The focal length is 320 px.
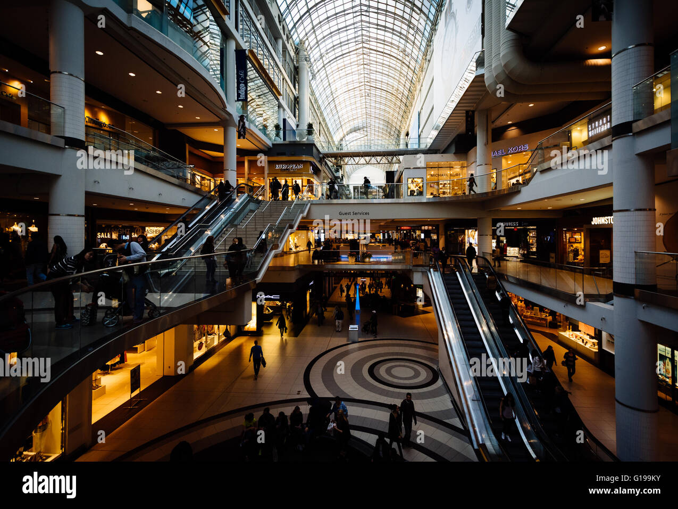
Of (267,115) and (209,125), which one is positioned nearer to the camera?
(209,125)

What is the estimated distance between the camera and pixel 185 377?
13393mm

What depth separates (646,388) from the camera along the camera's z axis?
6938 millimetres

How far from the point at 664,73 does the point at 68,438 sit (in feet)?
52.6

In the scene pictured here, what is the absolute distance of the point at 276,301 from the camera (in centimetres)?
2167

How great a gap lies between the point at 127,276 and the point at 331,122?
65929 millimetres

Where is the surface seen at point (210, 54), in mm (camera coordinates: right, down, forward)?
(-6703, -10432, 16533)

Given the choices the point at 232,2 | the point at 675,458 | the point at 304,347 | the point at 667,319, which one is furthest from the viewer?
the point at 232,2

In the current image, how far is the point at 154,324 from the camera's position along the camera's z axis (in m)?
6.37

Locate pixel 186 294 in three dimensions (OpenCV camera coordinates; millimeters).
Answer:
(-3669, 963, 7655)

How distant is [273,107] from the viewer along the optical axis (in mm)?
31034

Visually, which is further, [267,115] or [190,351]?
[267,115]

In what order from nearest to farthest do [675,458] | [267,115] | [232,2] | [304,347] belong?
1. [675,458]
2. [304,347]
3. [232,2]
4. [267,115]

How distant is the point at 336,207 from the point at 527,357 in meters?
13.7

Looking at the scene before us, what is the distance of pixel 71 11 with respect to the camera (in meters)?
8.64

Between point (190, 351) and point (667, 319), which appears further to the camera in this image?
point (190, 351)

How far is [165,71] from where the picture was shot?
13.1 metres

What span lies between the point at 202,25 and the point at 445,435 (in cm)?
2141

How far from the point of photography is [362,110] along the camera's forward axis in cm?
7180

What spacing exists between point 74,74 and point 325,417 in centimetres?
1157

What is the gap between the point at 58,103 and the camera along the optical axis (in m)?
8.46

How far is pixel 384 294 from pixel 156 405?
2283cm

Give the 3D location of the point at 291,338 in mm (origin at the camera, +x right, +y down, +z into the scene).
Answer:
(-2739, 4827, 18160)
